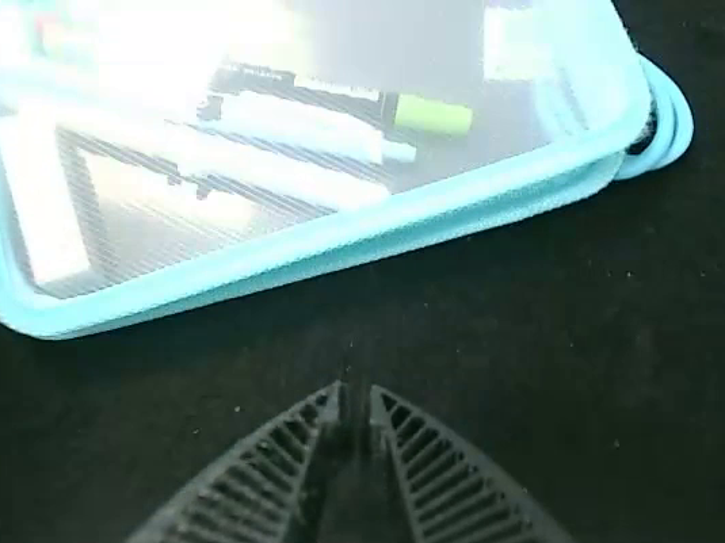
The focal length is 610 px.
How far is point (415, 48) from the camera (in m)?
0.222
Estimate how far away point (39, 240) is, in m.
0.204
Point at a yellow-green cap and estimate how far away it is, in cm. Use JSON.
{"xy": [419, 114], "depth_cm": 21.5}
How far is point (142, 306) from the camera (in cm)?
18.4
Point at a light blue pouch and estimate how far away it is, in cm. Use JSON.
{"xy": [166, 175], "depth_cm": 21.3}
